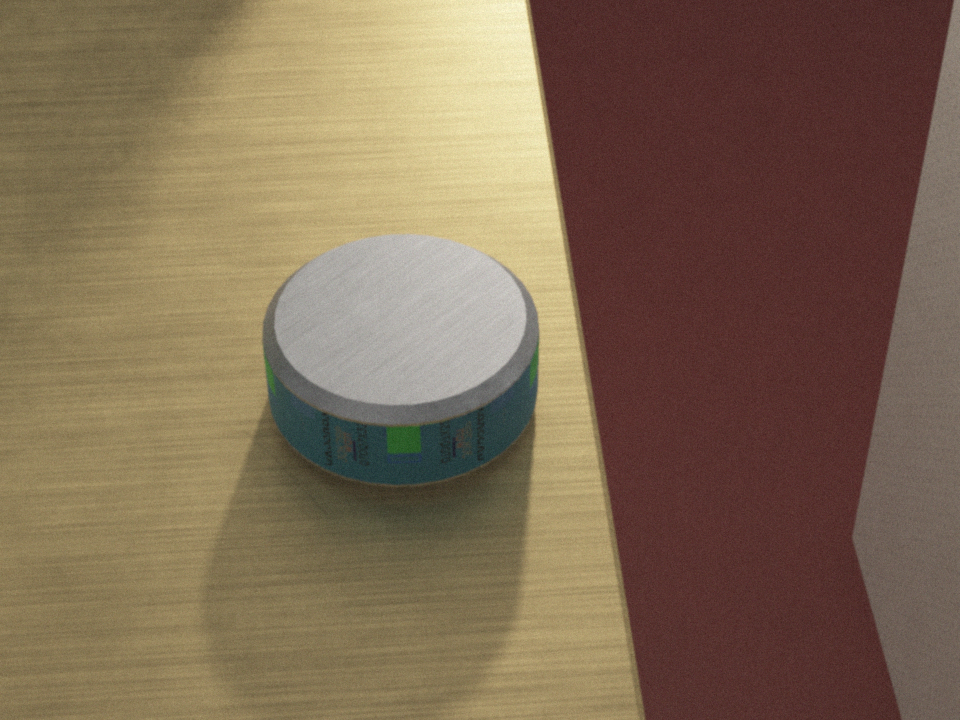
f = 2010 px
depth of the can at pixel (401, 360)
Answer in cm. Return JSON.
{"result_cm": 60.1}
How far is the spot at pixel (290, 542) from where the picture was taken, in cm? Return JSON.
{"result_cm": 59.5}
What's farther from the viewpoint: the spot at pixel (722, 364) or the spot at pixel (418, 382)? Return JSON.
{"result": "spot at pixel (722, 364)"}
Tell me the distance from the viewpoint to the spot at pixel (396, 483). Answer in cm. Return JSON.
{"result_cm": 60.5}
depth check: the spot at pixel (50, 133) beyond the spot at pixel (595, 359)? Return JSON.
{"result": false}
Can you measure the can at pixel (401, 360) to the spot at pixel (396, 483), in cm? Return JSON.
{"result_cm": 3.7}
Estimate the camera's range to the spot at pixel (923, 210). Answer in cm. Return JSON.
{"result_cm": 141.3}
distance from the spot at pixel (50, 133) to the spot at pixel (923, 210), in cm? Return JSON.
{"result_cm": 82.2}
